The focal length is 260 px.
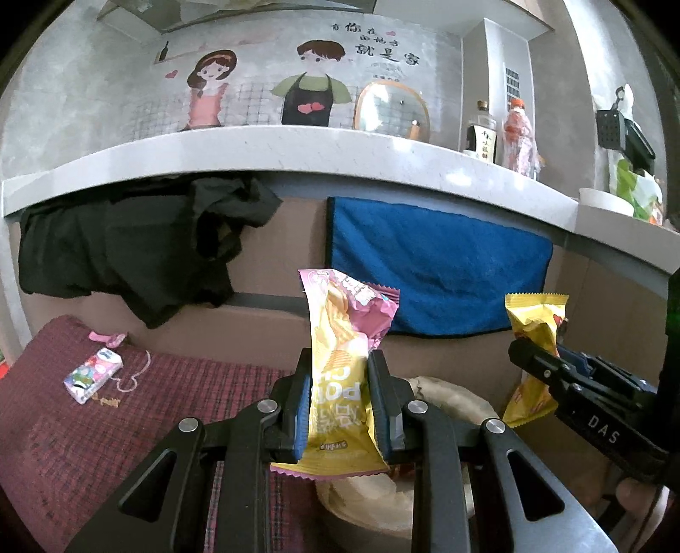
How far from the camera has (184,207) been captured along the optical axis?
254 millimetres

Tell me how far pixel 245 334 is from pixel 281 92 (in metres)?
0.782

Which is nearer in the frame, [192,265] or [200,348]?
[192,265]

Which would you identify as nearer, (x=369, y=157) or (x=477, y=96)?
(x=369, y=157)

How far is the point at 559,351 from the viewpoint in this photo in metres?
0.116

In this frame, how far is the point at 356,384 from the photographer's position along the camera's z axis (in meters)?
0.106

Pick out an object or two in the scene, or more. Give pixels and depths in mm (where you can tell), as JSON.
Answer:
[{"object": "small colourful tissue pack", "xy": [92, 374]}, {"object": "speckled stone desk", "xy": [297, 153], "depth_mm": 247}, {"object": "pink scrap", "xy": [106, 338]}, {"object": "limp black garment", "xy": [128, 251], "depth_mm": 247}, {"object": "woven maroon plaid cloth", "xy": [64, 434]}, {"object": "crinkly pink-and-yellow chip packet", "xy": [341, 366], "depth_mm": 108}]

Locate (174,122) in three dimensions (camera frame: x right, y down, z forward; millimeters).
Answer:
(-608, -603, 668)

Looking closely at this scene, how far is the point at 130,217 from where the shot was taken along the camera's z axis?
0.249 m

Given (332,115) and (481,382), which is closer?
(481,382)

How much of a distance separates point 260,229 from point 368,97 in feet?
1.898

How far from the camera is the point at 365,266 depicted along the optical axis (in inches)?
11.96

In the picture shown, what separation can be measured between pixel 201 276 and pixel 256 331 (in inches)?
4.52

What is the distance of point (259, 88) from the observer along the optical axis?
65.7 centimetres

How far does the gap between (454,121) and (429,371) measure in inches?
32.57

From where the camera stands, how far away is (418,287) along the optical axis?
320mm

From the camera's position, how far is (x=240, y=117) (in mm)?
693

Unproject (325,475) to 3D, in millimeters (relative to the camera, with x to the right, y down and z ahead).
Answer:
(-6, 67, 77)
